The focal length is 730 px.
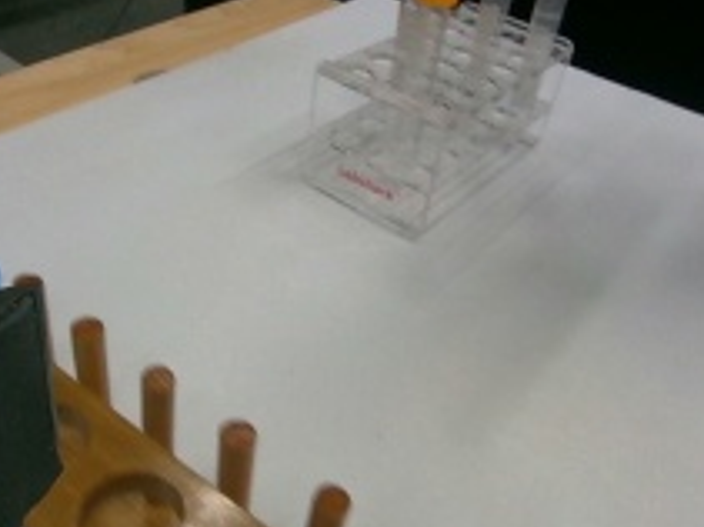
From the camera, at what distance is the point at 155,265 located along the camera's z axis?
0.350 metres

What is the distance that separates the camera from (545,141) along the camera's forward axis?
50.1 cm

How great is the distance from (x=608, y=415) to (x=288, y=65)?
350 mm

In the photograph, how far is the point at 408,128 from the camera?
14.37 inches

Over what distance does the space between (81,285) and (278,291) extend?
0.091 m

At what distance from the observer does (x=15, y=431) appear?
0.252 feet

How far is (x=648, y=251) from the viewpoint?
1.366 ft

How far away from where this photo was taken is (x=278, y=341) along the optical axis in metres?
0.322

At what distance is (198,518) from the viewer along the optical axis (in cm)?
15.8

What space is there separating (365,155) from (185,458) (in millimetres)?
203

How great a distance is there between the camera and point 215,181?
1.352ft

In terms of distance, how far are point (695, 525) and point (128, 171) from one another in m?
0.327

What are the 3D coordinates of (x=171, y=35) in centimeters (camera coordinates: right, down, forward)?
(-15.0, -18.9, 60.1)

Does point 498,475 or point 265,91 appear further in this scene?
point 265,91

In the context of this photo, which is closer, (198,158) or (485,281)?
(485,281)

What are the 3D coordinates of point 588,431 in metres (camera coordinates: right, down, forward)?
(0.100, 0.071, 0.306)

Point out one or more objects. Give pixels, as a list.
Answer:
- clear rack (435, 115)
